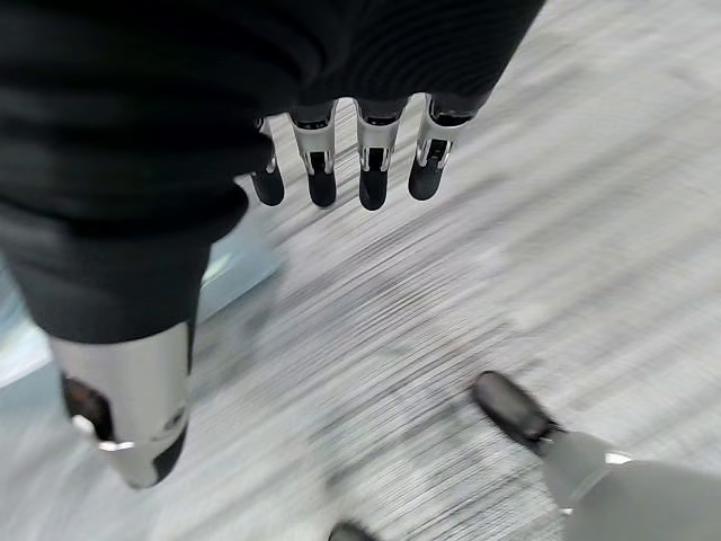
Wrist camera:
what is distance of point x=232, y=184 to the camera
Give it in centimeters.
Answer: 6.3
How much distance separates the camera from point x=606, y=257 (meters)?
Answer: 0.555
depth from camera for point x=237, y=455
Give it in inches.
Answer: 23.3
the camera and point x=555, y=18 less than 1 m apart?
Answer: yes
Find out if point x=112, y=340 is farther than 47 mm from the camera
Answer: yes
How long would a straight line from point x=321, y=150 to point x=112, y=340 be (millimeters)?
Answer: 124
